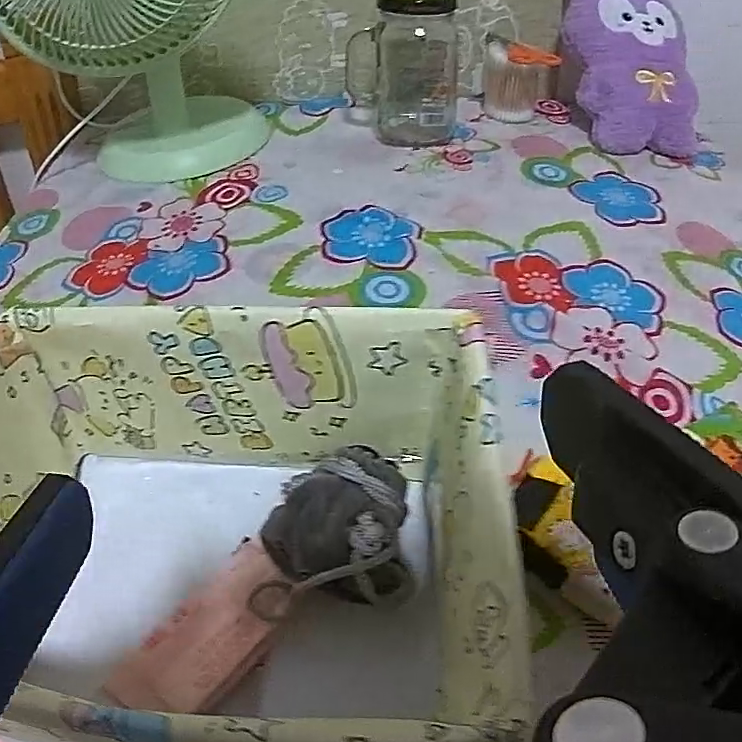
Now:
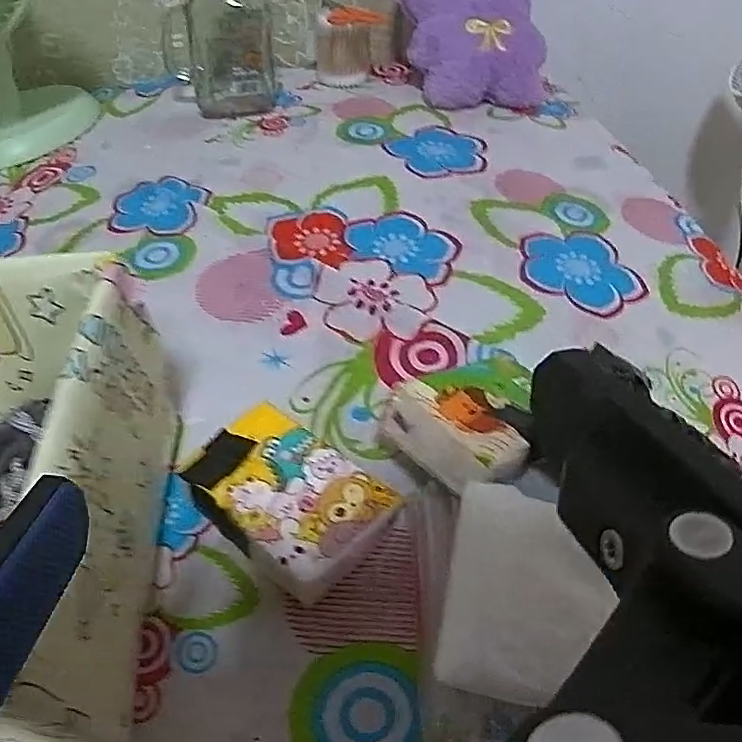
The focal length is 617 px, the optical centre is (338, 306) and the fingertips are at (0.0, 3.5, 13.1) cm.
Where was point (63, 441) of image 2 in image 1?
[495, 504]
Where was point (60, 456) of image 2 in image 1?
[494, 518]
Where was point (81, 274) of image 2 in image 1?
[436, 331]
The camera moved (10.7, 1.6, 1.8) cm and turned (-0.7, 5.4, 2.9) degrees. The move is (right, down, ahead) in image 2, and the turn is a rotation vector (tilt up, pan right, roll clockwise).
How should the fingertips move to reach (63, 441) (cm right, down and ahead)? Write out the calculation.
Match in image 1: (495, 504)
Lens distortion: too large to triangulate
Estimated depth ≈ 14.8 cm
Right of the camera ≈ -7.2 cm
Down from the camera ≈ 3.6 cm
From the fingertips = (right, down, depth) - fingertips = (-7.2, 3.6, 14.8) - (0.0, 3.5, 13.1) = (-7.2, 0.1, 1.7) cm
Between the fingers? no
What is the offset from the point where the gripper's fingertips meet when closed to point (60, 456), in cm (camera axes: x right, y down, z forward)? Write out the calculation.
Match in image 1: (494, 518)
Lens distortion: too large to triangulate
Estimated depth ≈ 14.5 cm
Right of the camera ≈ -7.2 cm
Down from the camera ≈ 3.9 cm
From the fingertips = (right, down, depth) - fingertips = (-7.2, 3.9, 14.5) - (0.0, 3.5, 13.1) = (-7.2, 0.4, 1.4) cm
Between the fingers? no
